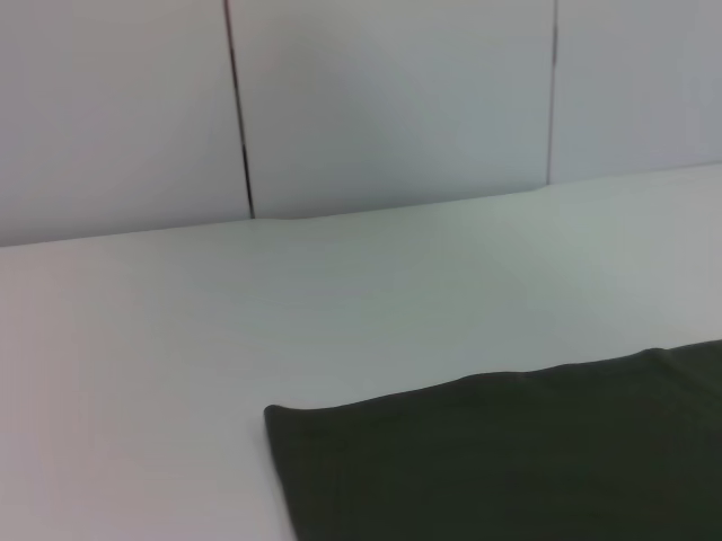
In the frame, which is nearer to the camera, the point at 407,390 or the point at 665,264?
the point at 407,390

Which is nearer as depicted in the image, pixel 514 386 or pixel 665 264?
pixel 514 386

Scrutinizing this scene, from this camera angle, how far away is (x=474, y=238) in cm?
73.5

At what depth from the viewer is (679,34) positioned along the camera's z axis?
0.892m

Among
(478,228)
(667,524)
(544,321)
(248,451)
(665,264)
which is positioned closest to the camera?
(667,524)

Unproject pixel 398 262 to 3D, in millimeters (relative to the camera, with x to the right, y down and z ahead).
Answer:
(45, -13, 677)

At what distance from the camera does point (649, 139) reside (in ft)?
3.040

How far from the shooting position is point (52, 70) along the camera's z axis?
0.737 metres

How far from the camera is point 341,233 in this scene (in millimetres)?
775

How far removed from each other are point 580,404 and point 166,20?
58.3cm

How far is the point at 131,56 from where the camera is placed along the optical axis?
747 millimetres

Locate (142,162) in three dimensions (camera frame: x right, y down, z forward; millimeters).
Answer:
(-240, -128, 789)

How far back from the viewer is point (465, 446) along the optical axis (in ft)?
1.273

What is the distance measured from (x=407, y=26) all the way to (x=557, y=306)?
40.6cm

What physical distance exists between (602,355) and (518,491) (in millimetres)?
166

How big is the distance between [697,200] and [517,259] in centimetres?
30.0

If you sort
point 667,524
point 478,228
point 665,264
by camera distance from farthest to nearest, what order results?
point 478,228 > point 665,264 > point 667,524

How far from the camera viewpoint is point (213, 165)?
80.7 cm

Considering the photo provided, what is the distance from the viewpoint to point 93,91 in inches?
29.60

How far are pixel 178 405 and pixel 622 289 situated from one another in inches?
14.77

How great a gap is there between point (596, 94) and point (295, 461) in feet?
2.272

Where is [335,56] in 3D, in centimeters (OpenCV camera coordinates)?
(-2.0, -25.1, 79.2)

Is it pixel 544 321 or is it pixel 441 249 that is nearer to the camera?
pixel 544 321
